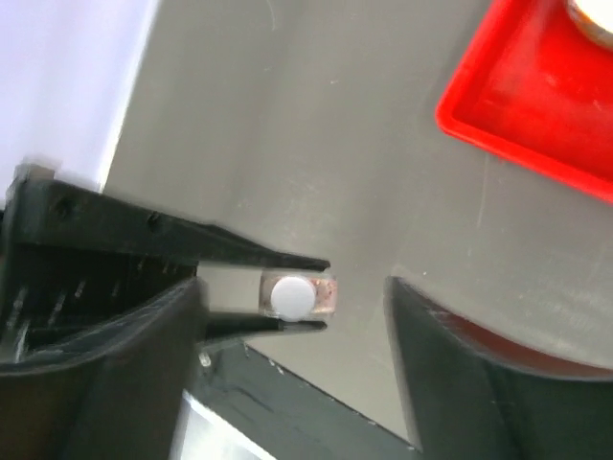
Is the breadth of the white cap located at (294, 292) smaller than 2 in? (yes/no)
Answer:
Yes.
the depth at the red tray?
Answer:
Depth: 15.7 in.
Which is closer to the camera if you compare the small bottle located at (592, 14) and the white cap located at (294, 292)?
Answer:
The white cap.
